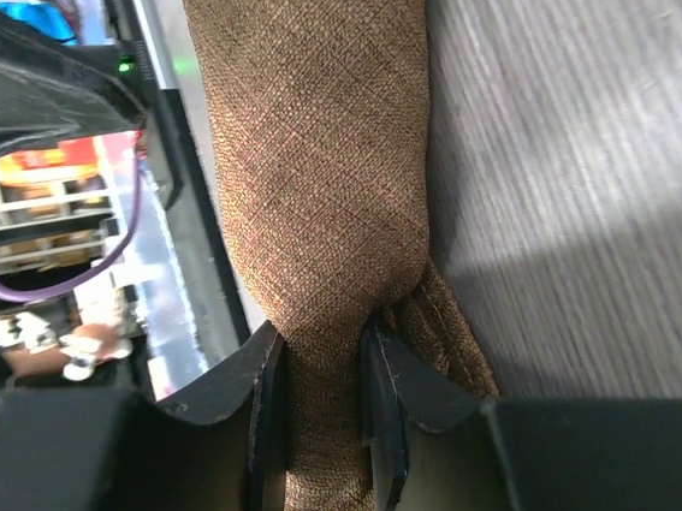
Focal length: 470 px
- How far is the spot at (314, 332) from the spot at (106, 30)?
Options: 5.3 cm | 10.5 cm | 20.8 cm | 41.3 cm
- 41.3 cm
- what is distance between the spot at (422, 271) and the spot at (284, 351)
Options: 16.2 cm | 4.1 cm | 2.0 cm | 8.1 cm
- 4.1 cm
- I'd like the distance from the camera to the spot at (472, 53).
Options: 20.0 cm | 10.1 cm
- 10.1 cm
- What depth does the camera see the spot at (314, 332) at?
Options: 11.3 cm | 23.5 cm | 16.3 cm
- 11.3 cm
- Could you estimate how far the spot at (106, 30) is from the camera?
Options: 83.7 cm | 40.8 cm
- 40.8 cm
